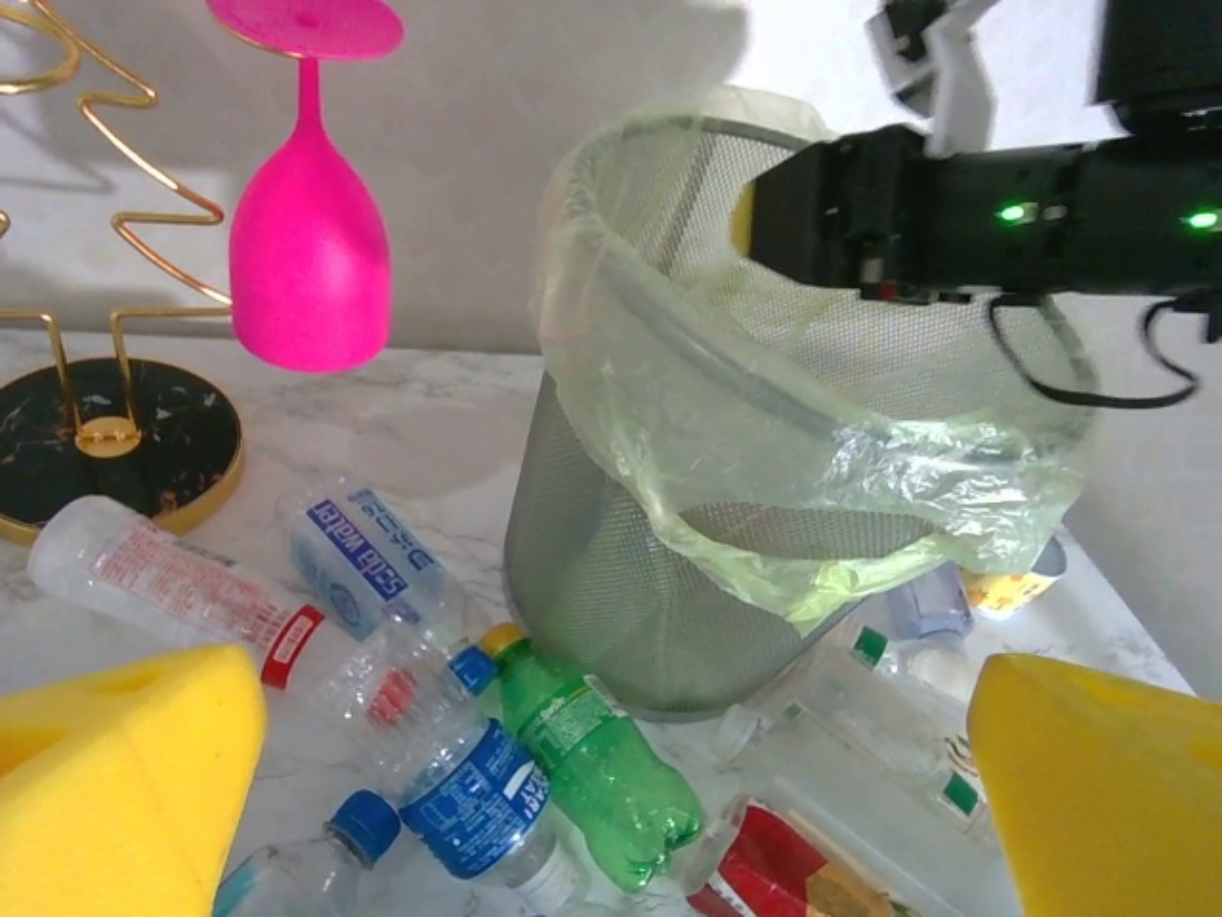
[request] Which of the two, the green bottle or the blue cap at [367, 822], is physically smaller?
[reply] blue cap
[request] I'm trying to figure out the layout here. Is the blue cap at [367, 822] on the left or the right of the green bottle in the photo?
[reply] left
